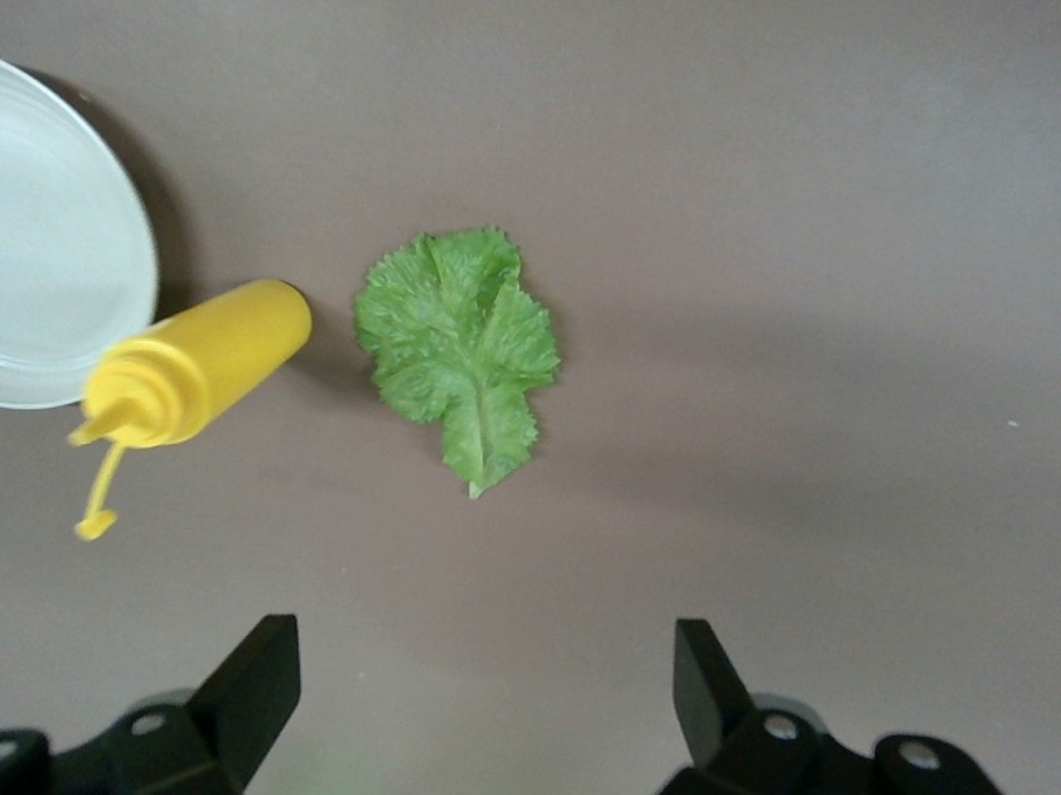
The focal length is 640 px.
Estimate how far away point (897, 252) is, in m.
0.372
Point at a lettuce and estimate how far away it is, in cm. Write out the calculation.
Location: (460, 348)
Edge pixels: (410, 244), (521, 466)
Size in pixels = √((521 − 410)² + (466 − 244)²) = 248 px
Real size ≈ 15.4 cm
Depth = focal length × real size ÷ size in pixels = 640 × 15.4 ÷ 248 = 39.7 cm
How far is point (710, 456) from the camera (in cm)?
42.0
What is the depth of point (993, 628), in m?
0.464
